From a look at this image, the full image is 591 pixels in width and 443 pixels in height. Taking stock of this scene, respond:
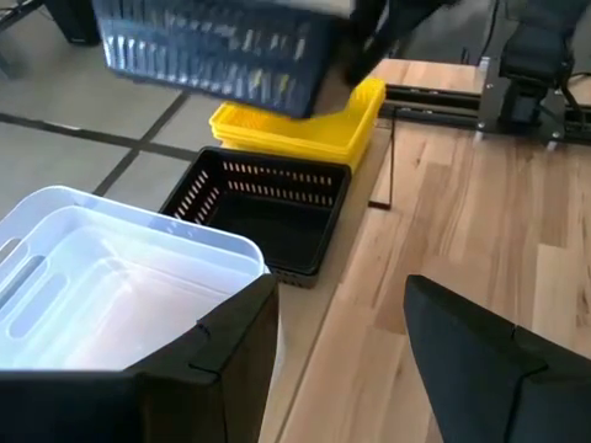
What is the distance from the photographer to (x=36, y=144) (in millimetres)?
2419

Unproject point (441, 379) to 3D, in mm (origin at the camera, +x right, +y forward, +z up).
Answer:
(31, 83, -34)

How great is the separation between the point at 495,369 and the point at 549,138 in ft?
2.128

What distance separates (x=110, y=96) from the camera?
2621 mm

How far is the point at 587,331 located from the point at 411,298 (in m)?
0.451

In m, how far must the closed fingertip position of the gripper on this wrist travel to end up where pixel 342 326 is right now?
0.390

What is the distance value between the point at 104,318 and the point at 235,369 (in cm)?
33.6

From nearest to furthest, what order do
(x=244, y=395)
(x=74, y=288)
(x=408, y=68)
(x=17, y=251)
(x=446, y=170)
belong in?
(x=244, y=395) < (x=17, y=251) < (x=74, y=288) < (x=446, y=170) < (x=408, y=68)

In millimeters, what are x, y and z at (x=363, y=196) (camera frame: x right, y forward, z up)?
(71, 413, 26)

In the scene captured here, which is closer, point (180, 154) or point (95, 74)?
point (180, 154)

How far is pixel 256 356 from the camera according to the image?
0.258 feet

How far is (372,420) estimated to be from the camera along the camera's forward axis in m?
0.412

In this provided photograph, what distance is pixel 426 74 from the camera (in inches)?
29.71

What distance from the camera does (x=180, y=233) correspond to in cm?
28.0

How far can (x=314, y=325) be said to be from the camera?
33.2 cm

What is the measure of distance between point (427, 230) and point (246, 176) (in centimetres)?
27.2

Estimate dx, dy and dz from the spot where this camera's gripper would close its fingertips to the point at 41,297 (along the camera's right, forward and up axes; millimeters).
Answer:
(-212, 206, -39)

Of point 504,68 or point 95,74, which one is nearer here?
point 504,68

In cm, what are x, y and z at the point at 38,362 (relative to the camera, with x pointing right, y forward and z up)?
(-20.2, 31.9, -11.1)

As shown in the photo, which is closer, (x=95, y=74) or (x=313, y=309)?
(x=313, y=309)

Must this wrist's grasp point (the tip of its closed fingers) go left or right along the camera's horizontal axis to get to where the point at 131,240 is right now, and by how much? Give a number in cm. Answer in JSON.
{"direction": "left", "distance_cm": 14.2}

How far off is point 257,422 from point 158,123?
2.483 metres

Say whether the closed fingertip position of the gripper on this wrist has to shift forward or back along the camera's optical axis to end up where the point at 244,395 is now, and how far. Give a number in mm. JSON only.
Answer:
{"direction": "back", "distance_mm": 39}

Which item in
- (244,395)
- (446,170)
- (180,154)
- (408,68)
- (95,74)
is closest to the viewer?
(244,395)

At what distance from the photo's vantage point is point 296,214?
40.8 centimetres

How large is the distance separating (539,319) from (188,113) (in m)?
2.260

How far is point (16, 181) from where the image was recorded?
2230 mm
